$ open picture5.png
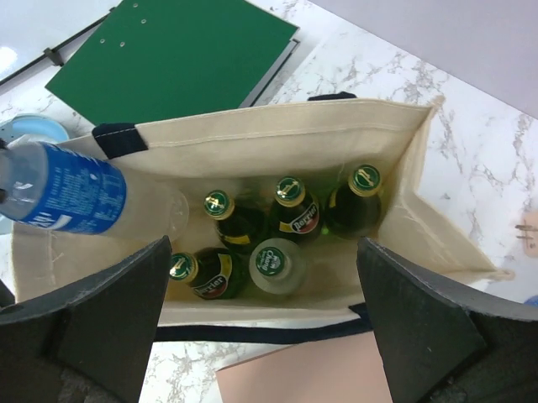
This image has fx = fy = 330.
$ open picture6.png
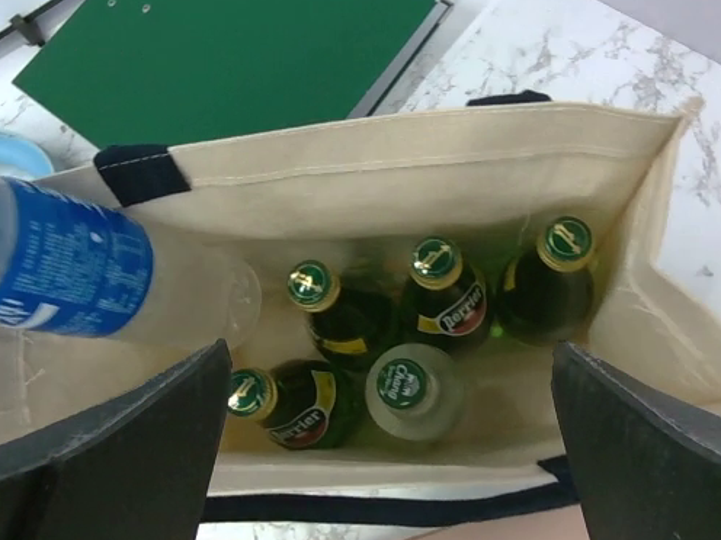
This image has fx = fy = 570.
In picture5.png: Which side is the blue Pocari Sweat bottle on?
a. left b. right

a. left

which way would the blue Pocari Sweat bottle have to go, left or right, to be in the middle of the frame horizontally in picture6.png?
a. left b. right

b. right

